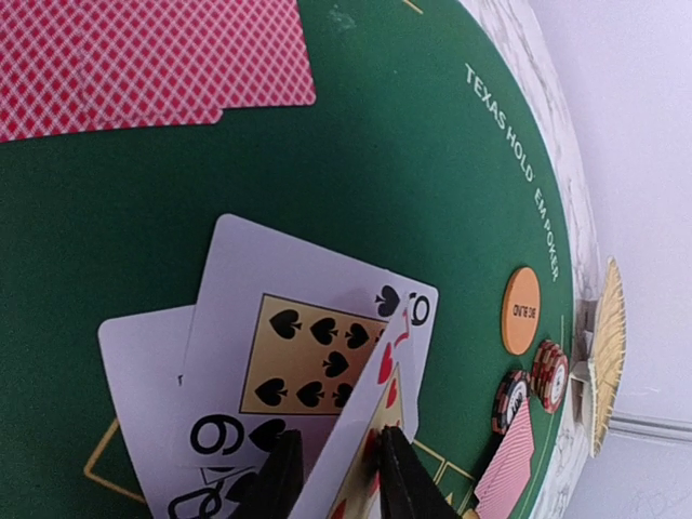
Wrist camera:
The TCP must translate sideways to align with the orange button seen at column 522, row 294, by 4.0in to the right.
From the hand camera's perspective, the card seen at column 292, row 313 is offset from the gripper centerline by 1.2in up.
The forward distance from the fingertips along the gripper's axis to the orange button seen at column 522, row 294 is 3.8in.
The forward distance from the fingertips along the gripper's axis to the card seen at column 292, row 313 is 0.8in.
